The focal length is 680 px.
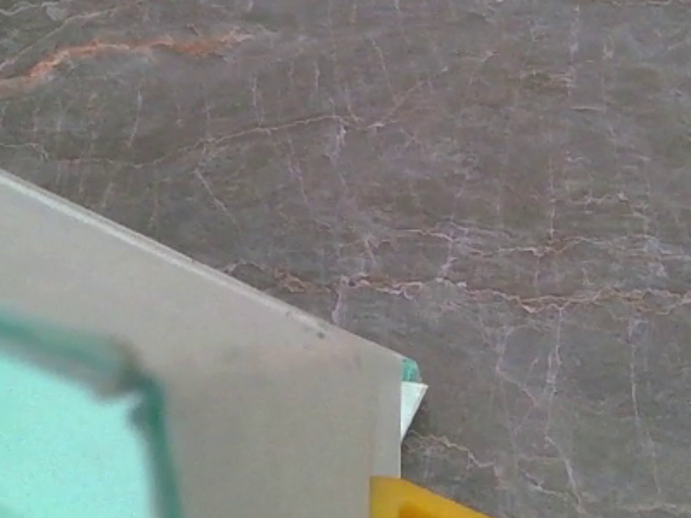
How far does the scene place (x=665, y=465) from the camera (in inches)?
7.54

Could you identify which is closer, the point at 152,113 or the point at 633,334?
the point at 633,334

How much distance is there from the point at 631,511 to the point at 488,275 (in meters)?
0.081

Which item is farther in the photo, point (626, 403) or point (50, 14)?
point (50, 14)

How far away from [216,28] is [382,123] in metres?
0.082

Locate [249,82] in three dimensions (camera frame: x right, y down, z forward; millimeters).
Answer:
(-37, -68, 259)

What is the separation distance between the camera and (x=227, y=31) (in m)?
0.269

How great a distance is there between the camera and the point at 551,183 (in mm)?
228

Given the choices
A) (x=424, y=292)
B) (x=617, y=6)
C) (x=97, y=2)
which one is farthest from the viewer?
(x=97, y=2)

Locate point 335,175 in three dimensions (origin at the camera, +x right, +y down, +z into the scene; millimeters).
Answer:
(-3, -30, 240)

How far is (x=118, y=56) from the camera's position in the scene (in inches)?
10.71

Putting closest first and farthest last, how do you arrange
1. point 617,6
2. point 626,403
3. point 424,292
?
point 626,403 → point 424,292 → point 617,6

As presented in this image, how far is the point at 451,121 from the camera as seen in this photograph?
0.791 feet

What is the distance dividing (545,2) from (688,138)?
75 mm

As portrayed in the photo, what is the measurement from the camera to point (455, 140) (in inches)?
9.38

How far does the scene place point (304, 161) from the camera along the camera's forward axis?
24.4cm

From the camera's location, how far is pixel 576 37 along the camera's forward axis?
247 millimetres

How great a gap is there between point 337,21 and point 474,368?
145mm

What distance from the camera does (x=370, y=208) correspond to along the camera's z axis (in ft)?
0.765

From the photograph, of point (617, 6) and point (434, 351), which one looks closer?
point (434, 351)

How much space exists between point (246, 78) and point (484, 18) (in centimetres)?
9.4

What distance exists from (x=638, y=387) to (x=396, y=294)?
7.9cm

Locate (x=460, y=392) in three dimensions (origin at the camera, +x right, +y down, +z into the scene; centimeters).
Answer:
(3.5, 4.1, 20.7)
